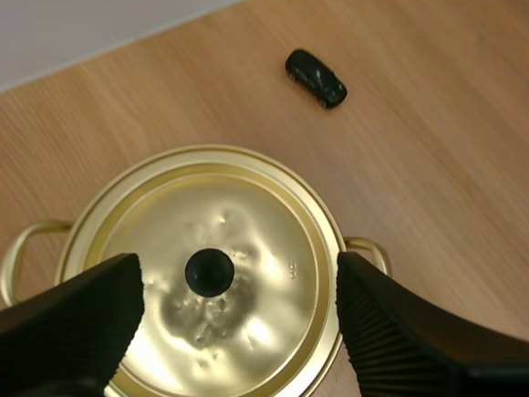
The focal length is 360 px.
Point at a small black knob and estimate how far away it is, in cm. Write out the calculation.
Pixel: (208, 272)
Endpoints: (185, 273), (233, 273)
Size in pixels = 233 − 185 = 48 px
True size ≈ 2.6 cm
Distance from the camera = focal length × true size / size in pixels = 360 × 2.6 / 48 = 19.5 cm
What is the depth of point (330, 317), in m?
0.212
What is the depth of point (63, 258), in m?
0.202
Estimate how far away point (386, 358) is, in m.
0.077
